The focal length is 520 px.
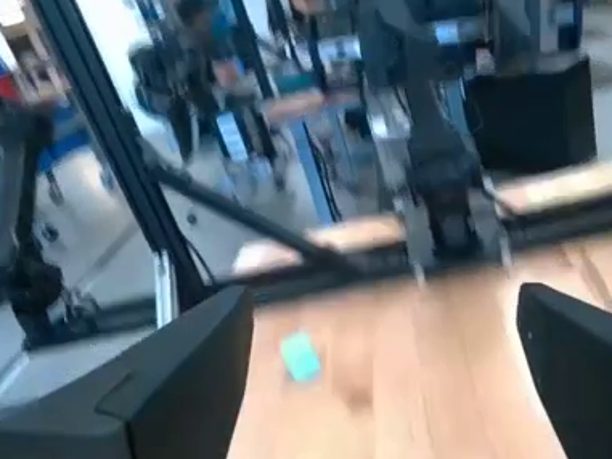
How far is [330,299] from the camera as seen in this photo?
67.5 centimetres

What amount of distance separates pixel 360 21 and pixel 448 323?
1.109 ft

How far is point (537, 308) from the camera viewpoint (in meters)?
0.099

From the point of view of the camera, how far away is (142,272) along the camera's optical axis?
2997 mm

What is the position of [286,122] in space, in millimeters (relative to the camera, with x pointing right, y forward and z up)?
(-66, 1908, 394)

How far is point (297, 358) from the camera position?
0.553m

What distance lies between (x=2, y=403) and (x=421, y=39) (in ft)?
8.065

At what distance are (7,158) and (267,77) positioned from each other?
1.431m

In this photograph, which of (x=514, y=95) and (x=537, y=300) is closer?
(x=537, y=300)

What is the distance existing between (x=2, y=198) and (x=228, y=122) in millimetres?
1344

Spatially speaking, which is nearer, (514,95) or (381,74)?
(381,74)

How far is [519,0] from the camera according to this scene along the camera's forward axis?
0.345m

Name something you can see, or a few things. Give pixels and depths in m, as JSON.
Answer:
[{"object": "green cube", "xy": [299, 357], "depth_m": 0.553}]

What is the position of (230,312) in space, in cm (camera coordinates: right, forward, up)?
(-1.3, 9.0, -1.4)

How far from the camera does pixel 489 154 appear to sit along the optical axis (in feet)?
8.590

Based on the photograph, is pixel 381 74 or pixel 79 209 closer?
pixel 381 74

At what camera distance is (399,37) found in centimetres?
36.2

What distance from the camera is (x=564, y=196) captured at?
2.289 ft
